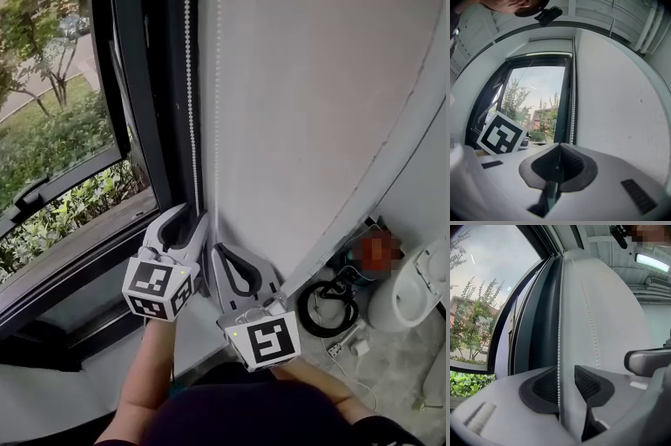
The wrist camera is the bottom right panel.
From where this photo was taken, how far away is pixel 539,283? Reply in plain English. Pixel 539,283 is at a depth of 166 mm.
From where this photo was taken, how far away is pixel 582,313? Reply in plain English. Pixel 582,313 is at a depth of 159 mm.
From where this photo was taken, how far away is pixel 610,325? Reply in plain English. Pixel 610,325 is at a depth of 128 mm.
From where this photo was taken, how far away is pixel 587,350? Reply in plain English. Pixel 587,350 is at a depth of 138 mm.
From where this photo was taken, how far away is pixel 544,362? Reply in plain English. Pixel 544,362 is at a depth of 135 mm.
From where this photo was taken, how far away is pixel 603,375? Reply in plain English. Pixel 603,375 is at a depth of 64 mm.
